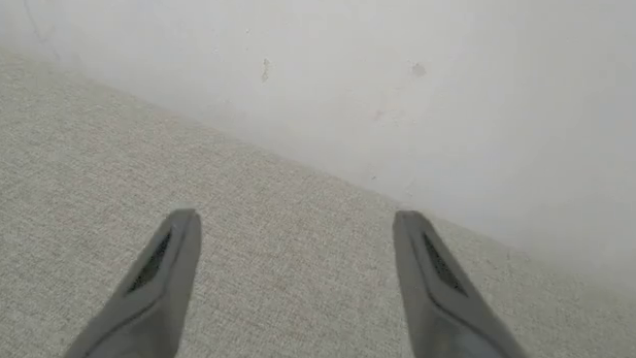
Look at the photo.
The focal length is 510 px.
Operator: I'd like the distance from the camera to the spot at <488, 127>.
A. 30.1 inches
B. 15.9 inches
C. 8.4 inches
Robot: B
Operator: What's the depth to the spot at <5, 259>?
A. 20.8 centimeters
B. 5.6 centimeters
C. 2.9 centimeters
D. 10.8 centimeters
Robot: A
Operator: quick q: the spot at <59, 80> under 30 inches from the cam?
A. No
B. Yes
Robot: B
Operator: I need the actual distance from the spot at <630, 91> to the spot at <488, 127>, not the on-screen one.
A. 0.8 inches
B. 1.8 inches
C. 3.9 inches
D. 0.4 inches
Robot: C
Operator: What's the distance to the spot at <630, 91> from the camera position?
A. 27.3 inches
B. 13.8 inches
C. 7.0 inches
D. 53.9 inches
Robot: B
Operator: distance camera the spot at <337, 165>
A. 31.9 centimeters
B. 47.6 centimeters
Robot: B
